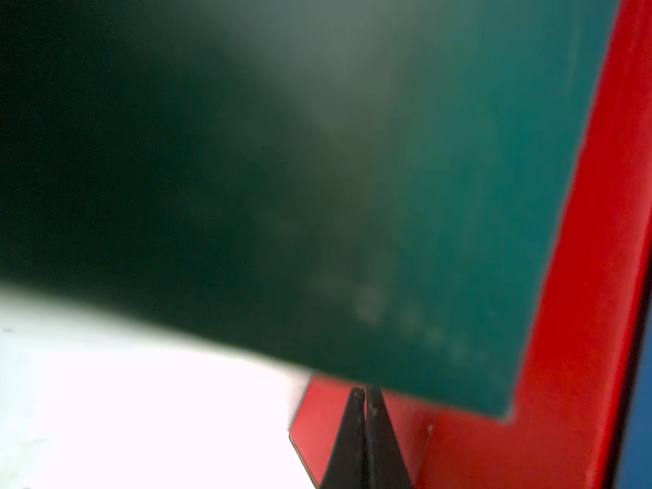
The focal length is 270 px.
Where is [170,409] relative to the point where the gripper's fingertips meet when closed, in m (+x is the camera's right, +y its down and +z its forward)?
(-0.073, 0.013, 0.025)

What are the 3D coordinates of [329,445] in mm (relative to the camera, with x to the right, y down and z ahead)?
(2, 86, 125)

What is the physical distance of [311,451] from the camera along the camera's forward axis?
13.3 cm

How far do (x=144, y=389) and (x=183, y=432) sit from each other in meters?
0.026

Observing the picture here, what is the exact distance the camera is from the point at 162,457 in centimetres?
12.0

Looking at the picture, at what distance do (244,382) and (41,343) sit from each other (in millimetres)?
71

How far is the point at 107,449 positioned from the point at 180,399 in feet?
0.084

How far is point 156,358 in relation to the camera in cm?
11.7

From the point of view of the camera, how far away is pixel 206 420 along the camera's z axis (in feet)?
0.418

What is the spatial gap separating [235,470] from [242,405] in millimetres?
30

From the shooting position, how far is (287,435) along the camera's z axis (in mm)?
148

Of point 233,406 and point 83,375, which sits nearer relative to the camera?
point 83,375

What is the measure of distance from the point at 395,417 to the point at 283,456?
0.066m

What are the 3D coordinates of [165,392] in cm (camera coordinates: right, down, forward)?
(-6.4, 5.6, 11.9)

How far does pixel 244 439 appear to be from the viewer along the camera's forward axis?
5.37 inches

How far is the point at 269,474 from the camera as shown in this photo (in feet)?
0.473

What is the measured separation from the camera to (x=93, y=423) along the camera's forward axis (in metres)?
0.109

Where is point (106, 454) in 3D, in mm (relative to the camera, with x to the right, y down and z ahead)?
(-81, 73, 111)

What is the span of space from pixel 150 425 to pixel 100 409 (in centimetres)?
1.8

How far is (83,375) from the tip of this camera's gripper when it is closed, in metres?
0.096

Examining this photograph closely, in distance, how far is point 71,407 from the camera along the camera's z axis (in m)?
0.106
